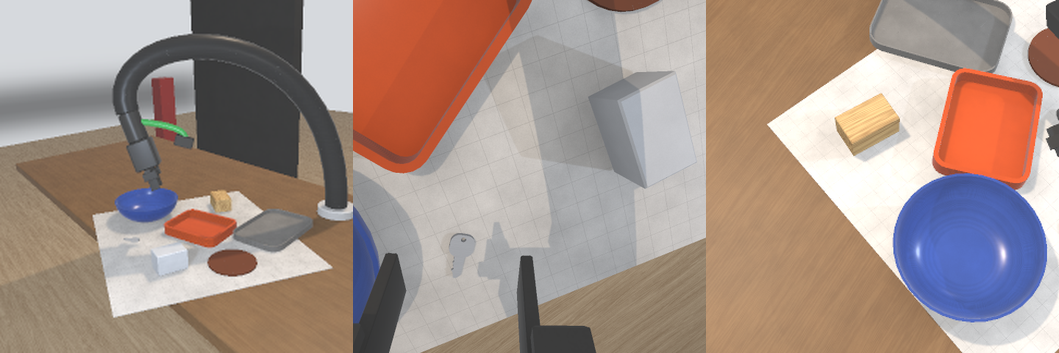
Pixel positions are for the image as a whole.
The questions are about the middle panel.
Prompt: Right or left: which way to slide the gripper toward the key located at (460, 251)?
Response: left

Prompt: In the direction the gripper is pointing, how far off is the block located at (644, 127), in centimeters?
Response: about 10.7cm

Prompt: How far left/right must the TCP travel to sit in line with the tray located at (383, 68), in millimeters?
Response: left: 59mm

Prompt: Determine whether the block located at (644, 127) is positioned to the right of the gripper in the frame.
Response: yes

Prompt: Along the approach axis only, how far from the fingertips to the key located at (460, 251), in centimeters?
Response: about 9.6cm

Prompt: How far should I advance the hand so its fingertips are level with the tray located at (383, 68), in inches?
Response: about 5.2in

